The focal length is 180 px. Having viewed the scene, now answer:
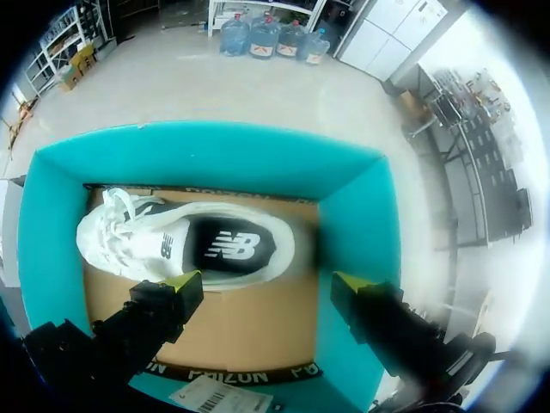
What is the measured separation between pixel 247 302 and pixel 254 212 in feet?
0.45

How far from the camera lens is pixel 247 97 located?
1.22m

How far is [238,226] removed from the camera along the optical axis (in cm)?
19.5

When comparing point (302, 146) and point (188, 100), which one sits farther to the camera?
point (188, 100)

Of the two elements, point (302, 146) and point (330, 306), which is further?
point (330, 306)

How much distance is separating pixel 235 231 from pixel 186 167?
0.283 feet

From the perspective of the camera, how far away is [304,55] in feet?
4.47

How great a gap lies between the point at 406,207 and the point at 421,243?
0.42 meters

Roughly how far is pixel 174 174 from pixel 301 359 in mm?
319

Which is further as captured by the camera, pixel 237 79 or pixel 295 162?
pixel 237 79

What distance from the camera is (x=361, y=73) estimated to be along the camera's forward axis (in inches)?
66.07

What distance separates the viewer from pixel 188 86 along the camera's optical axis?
1.16 metres

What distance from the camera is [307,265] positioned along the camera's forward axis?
246mm

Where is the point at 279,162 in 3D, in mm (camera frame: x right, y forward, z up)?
(10, 160, 42)

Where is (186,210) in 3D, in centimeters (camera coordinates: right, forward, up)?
(-7.3, 14.9, -0.1)

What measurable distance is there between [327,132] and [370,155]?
4.345ft

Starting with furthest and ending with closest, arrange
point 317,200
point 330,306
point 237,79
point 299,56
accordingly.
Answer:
point 299,56
point 237,79
point 317,200
point 330,306

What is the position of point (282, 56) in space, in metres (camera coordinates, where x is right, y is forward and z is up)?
(0.144, 1.439, 1.638)

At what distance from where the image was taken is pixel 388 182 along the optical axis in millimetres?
133

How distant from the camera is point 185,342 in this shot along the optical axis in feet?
0.61

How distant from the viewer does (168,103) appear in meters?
1.10

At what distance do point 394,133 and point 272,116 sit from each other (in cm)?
138.3

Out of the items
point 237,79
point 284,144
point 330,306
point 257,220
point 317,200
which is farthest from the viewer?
point 237,79
